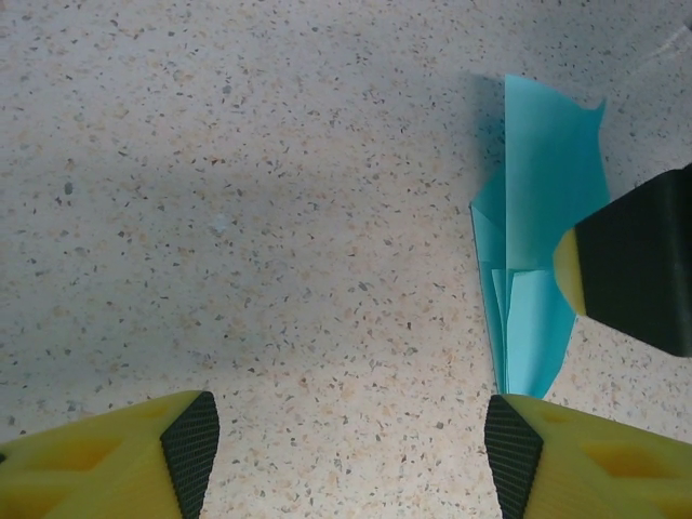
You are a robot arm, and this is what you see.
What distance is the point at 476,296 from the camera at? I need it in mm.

Approx. 217 mm.

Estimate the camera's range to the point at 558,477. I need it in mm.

Approx. 64 mm.

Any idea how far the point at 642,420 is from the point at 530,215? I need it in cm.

Approx. 12.7 cm.

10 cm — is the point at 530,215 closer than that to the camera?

No.

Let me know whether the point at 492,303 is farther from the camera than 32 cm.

No.

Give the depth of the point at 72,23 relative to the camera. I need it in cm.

Approx. 19.6 cm.

